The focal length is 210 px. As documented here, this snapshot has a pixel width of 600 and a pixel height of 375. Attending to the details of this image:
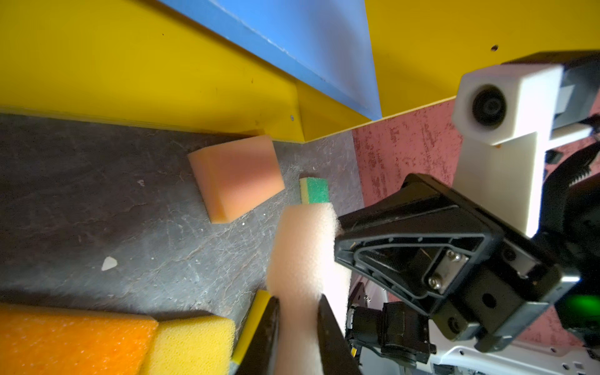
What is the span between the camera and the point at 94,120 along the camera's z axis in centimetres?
15.2

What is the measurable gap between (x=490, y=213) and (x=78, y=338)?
9.94 inches

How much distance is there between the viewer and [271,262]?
4.02 inches

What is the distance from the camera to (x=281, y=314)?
84 mm

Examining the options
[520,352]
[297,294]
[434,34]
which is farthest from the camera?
[520,352]

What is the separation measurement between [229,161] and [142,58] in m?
0.10

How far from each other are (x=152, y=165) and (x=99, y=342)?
0.12m

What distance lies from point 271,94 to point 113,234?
0.804ft

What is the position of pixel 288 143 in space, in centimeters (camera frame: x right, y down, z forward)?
(-1.6, -6.8, 35.8)

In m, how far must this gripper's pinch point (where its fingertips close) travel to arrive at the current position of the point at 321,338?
0.02

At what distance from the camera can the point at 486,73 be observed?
10.8 centimetres

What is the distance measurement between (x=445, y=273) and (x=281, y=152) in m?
0.26

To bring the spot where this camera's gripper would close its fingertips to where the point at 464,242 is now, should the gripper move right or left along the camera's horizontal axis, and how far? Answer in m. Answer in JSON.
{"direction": "right", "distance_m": 0.091}

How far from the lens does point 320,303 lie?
8.7 cm

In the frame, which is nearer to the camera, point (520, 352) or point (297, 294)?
point (297, 294)

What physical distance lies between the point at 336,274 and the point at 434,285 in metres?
0.06

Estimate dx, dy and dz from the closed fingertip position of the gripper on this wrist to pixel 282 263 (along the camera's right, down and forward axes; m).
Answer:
(-0.006, -0.018, 0.003)

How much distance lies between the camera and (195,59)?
215 millimetres

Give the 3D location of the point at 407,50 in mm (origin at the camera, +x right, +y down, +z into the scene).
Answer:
(146, -169, 281)

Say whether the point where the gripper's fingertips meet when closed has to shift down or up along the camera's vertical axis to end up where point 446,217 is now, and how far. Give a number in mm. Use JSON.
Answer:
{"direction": "up", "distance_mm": 34}

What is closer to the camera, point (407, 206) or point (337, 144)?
point (407, 206)

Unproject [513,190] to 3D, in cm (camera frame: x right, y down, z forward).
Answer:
(11.7, 0.2, 11.4)

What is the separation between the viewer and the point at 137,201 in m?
0.17

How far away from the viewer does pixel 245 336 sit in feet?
0.77

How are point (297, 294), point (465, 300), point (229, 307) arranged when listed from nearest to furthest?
1. point (297, 294)
2. point (465, 300)
3. point (229, 307)

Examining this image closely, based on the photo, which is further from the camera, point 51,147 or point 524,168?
point 51,147

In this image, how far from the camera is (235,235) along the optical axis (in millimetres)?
245
